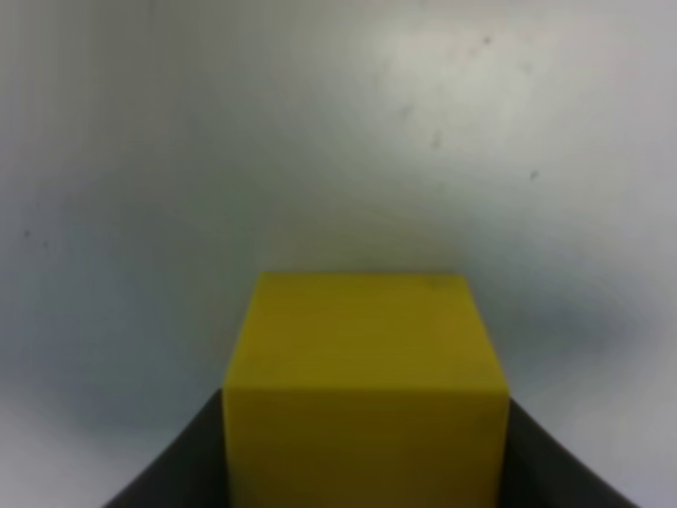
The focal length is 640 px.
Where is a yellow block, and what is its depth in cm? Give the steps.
Pixel: (365, 394)
Opposite edges: (224, 390), (507, 390)
Span in the image = 507 − 224 = 283 px
True span ≈ 4.1 cm
Distance from the camera = focal length × true span ÷ span in the image = 640 × 4.1 ÷ 283 = 9.3 cm
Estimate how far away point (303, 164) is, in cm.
12.5
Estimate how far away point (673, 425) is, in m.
0.15
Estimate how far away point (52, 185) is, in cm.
12.7
